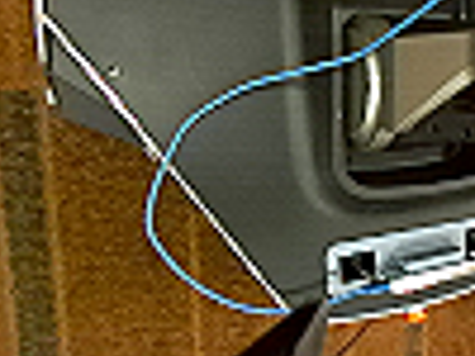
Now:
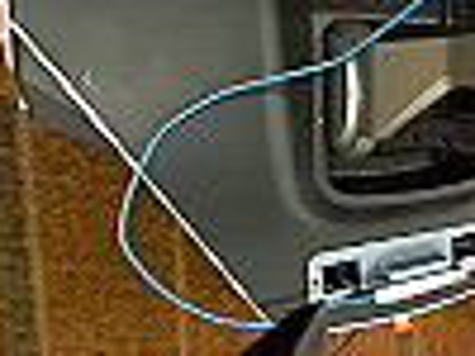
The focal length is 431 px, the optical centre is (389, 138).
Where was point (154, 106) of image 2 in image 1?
[179, 98]
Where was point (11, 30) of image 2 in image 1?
[45, 25]
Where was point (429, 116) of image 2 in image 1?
[451, 107]
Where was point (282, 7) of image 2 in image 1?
[302, 2]
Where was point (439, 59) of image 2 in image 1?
[460, 52]
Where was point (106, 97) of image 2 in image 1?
[134, 88]
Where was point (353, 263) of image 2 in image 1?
[371, 254]
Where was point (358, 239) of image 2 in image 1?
[375, 230]
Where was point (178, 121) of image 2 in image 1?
[202, 113]
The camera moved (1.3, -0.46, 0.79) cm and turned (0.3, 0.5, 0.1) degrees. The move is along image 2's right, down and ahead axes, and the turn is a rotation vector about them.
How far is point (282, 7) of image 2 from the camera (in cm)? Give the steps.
Same point in image 1: (302, 2)
Lens distortion: small
Without the rotation = (302, 2) rotated by (-0.3, -0.5, -0.1) degrees = (298, 4)
Shift in x = 298 - 282 = 16 px
Pixels from centre = 298 - 389 = -91 px
Depth = (focal length * move right - pixels from centre * move ahead) / shift = (431 * 1.3 - (-91) * 0.79) / 16 = (560.3 - (-71.89)) / 16 = 632.19 / 16 = 39.5 cm
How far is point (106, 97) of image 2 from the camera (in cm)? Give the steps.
Same point in image 1: (134, 88)
Lens distortion: small
Without the rotation = (134, 88) rotated by (-0.3, -0.5, -0.1) degrees = (129, 90)
Shift in x = 129 - 106 = 23 px
Pixels from centre = 129 - 389 = -260 px
Depth = (focal length * move right - pixels from centre * move ahead) / shift = (431 * 1.3 - (-260) * 0.79) / 23 = (560.3 - (-205.4)) / 23 = 765.7 / 23 = 33.3 cm
